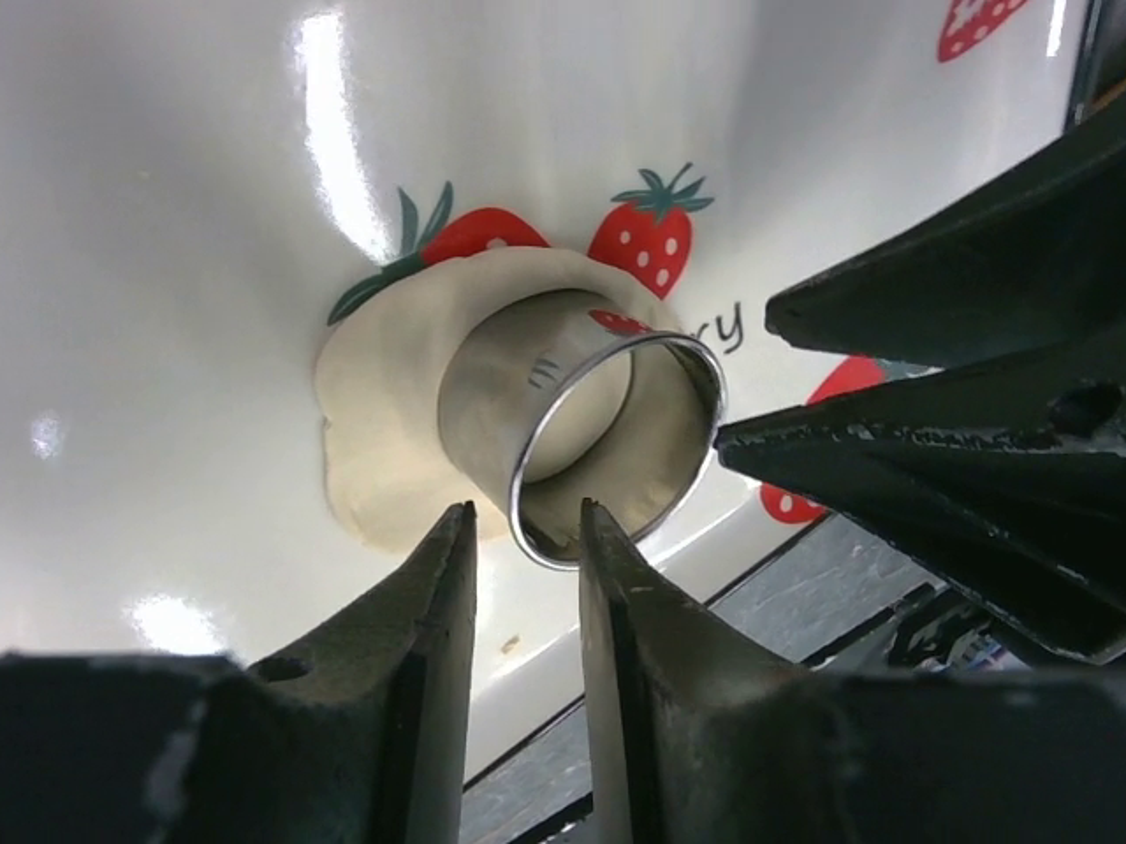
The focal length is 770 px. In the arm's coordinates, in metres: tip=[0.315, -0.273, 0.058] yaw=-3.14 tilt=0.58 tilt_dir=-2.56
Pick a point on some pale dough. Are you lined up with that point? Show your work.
Pale dough: at (393, 482)
Spot straight below the gripper: (485, 468)
Gap right in the picture ≈ -0.013 m
Gap up in the picture ≈ -0.016 m
Picture right, in the arm's axes = (cos(yaw), sin(yaw)) = (cos(-3.14), sin(-3.14)) = (-1.000, -0.002)
Picture up, in the arm's axes = (-sin(yaw), cos(yaw)) = (0.002, -1.000)
Move = gap right × picture right + gap up × picture up = -0.013 × (-1.000, -0.002) + (-0.016) × (0.002, -1.000) = (0.013, 0.016) m
New position = tip + move = (0.315, -0.273) + (0.013, 0.016) = (0.328, -0.257) m
Distance to move = √(0.013² + 0.016²) = 0.021 m
Lined up (within 0.02 m)? 0.021 ≥ 0.02, so no
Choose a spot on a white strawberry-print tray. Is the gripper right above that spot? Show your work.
White strawberry-print tray: at (108, 189)
Spot straight below the gripper: (485, 468)
Gap right in the picture ≈ -0.055 m
Gap up in the picture ≈ 0.061 m
Picture right, in the arm's axes = (cos(yaw), sin(yaw)) = (cos(-3.14), sin(-3.14)) = (-1.000, -0.002)
Picture up, in the arm's axes = (-sin(yaw), cos(yaw)) = (0.002, -1.000)
Move = gap right × picture right + gap up × picture up = -0.055 × (-1.000, -0.002) + 0.061 × (0.002, -1.000) = (0.055, -0.061) m
New position = tip + move = (0.315, -0.273) + (0.055, -0.061) = (0.370, -0.334) m
Distance to move = √(0.055² + (-0.061)²) = 0.082 m
Lined up (within 0.02 m)? 0.082 ≥ 0.02, so no
